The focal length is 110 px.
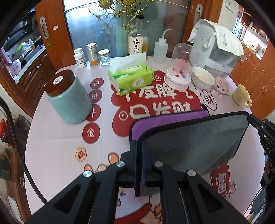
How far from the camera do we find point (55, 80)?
0.20m

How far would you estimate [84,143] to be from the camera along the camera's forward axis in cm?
26.4

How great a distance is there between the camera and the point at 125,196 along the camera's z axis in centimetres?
20.2

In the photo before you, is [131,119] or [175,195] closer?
[175,195]

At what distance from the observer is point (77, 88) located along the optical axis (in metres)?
0.23

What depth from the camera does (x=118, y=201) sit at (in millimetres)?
193

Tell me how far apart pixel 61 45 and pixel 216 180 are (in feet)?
2.91

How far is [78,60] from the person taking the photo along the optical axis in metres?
0.40

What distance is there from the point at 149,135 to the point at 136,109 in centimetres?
20.8

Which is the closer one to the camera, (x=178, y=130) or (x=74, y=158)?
(x=178, y=130)

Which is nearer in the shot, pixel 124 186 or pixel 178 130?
pixel 124 186

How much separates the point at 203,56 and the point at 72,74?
0.53m

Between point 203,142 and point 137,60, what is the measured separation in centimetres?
30.7

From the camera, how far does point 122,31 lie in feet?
1.31

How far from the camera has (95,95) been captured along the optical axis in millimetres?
351

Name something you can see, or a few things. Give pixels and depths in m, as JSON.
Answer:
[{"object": "table", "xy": [56, 155], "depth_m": 0.236}]

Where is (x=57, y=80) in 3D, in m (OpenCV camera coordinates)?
(-0.199, -0.090, 0.197)

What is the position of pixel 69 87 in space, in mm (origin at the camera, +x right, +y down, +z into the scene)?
(-156, -68, 203)
